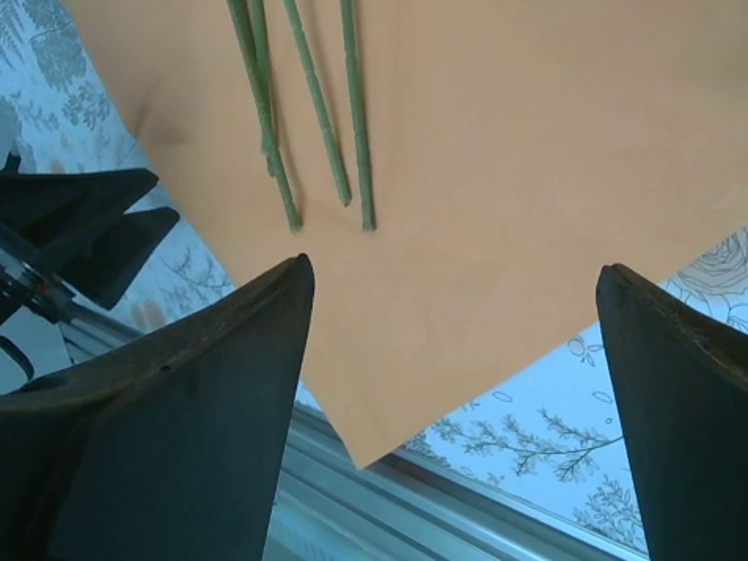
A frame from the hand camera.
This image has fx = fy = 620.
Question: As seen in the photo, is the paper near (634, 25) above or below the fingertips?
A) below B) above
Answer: B

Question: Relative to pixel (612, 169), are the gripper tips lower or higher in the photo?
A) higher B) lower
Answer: B

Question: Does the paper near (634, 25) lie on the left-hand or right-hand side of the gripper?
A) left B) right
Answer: B

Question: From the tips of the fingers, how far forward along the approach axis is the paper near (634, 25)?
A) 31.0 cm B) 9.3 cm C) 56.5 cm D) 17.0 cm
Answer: B

